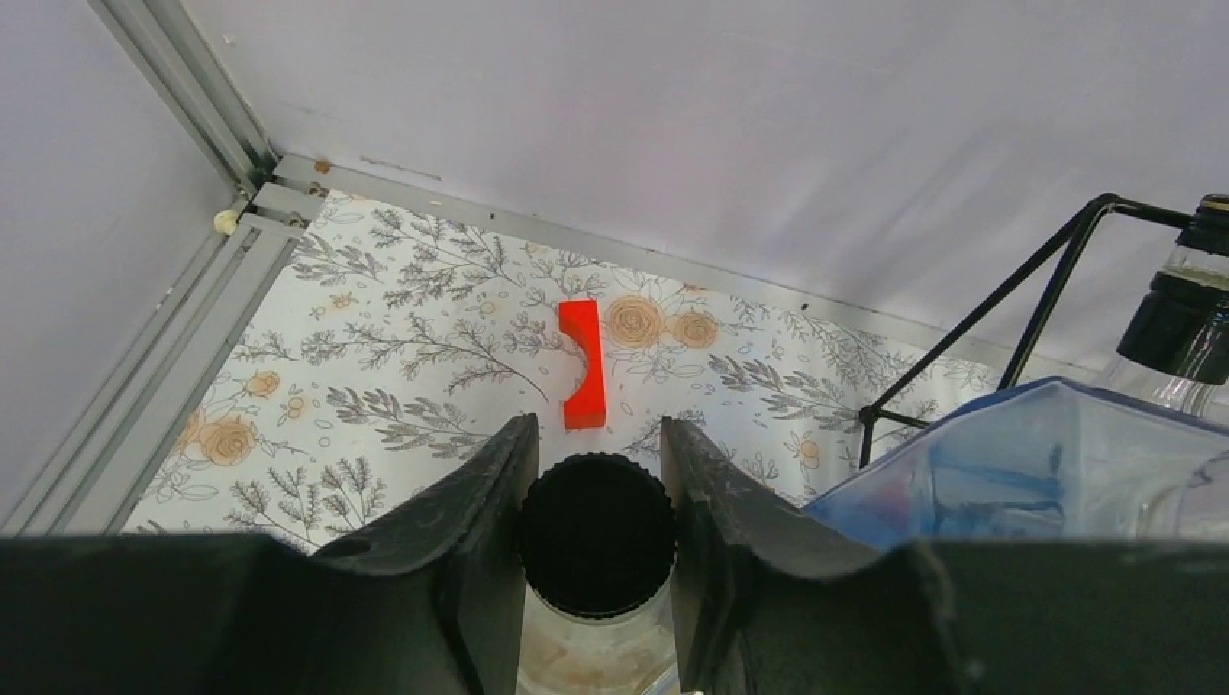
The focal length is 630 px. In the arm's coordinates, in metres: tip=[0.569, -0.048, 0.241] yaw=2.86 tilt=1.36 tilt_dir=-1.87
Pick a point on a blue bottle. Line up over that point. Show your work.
Blue bottle: at (1015, 464)
Going straight down, the gripper lands at: (581, 574)
Error right in the picture ≈ 0.069 m
Error up in the picture ≈ -0.020 m (measured in the arm's xy plane; from this camera angle, the point appears above the landing spot)
Picture right, in the arm's axes = (cos(yaw), sin(yaw)) = (cos(2.86), sin(2.86)) = (-0.961, 0.278)
Picture up, in the arm's axes = (-sin(yaw), cos(yaw)) = (-0.278, -0.961)
Move = error right × picture right + error up × picture up = 0.069 × (-0.961, 0.278) + (-0.020) × (-0.278, -0.961) = (-0.061, 0.038) m
New position = tip + move = (0.569, -0.048) + (-0.061, 0.038) = (0.508, -0.010) m
Distance to move = √((-0.061)² + 0.038²) = 0.072 m
Lined up already (within 0.02 m)? 0.072 ≥ 0.02, so no
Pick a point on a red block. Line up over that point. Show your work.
Red block: at (587, 404)
Going straight down, the gripper lands at: (581, 574)
Error right in the picture ≈ 0.000 m
Error up in the picture ≈ 0.091 m
Picture right, in the arm's axes = (cos(yaw), sin(yaw)) = (cos(2.86), sin(2.86)) = (-0.961, 0.278)
Picture up, in the arm's axes = (-sin(yaw), cos(yaw)) = (-0.278, -0.961)
Move = error right × picture right + error up × picture up = 0.000 × (-0.961, 0.278) + 0.091 × (-0.278, -0.961) = (-0.025, -0.087) m
New position = tip + move = (0.569, -0.048) + (-0.025, -0.087) = (0.544, -0.135) m
Distance to move = √((-0.025)² + (-0.087)²) = 0.091 m
Lined up already (within 0.02 m)? 0.091 ≥ 0.02, so no
